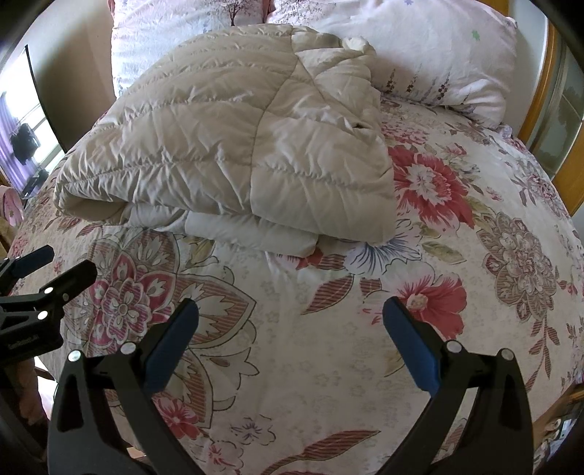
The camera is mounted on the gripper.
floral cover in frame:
true
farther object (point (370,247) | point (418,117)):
point (418,117)
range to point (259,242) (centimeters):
13.5
